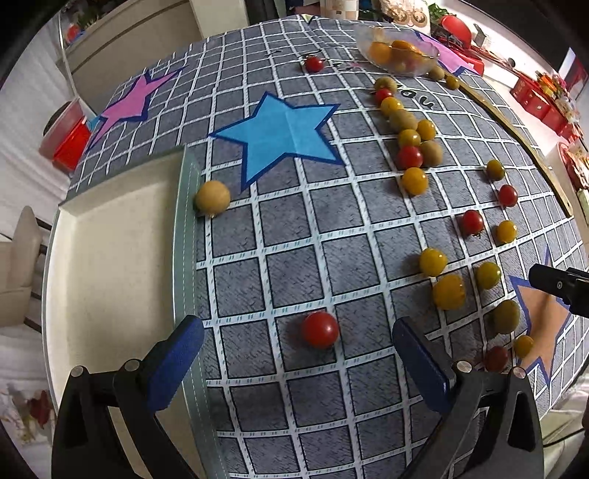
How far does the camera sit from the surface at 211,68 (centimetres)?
25.3
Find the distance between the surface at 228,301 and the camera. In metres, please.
0.148
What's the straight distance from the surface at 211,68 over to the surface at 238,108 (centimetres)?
15.6
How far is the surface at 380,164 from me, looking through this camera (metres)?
0.172
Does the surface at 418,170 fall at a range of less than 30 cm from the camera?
yes
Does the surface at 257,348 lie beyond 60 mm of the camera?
yes
